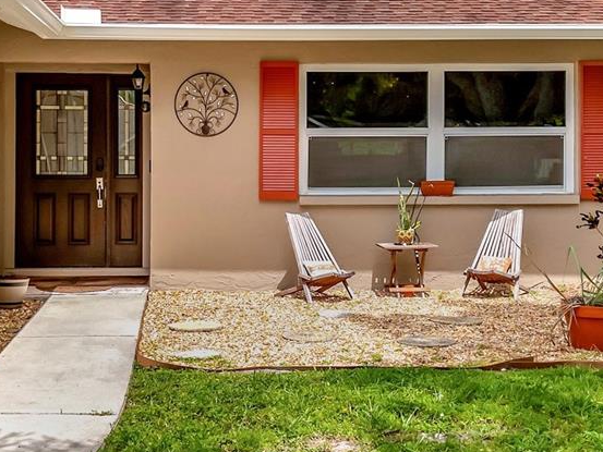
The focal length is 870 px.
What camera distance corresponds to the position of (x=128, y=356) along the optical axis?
18.8 feet

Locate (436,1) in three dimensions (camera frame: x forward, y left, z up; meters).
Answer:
(9.26, -1.42, 2.38)

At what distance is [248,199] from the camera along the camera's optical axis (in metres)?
8.70

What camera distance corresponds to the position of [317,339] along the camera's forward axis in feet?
21.7

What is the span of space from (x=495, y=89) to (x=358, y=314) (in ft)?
9.75

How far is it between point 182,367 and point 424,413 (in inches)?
66.9

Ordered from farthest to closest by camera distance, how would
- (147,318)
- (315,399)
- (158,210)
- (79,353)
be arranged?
1. (158,210)
2. (147,318)
3. (79,353)
4. (315,399)

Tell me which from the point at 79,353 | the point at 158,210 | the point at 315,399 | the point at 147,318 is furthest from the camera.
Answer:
the point at 158,210

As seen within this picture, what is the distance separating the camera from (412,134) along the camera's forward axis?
8933 millimetres

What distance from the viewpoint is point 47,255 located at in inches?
364

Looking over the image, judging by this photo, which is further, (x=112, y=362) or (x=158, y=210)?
(x=158, y=210)

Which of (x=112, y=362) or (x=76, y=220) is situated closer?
(x=112, y=362)

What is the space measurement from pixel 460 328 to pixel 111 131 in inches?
174

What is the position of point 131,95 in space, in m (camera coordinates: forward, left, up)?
(9.33, 1.86, 1.43)

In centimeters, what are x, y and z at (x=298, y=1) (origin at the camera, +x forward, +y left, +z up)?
(916, 4, 238)

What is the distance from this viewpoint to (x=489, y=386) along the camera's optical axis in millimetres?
5116

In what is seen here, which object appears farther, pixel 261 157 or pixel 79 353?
pixel 261 157

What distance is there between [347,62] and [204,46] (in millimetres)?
1433

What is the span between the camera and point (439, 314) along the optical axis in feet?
25.1

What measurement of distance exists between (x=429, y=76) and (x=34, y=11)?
4.07 m

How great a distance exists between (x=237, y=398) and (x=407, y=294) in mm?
3985

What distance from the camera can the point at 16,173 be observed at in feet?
30.0

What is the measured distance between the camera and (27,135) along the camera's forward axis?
30.1 feet
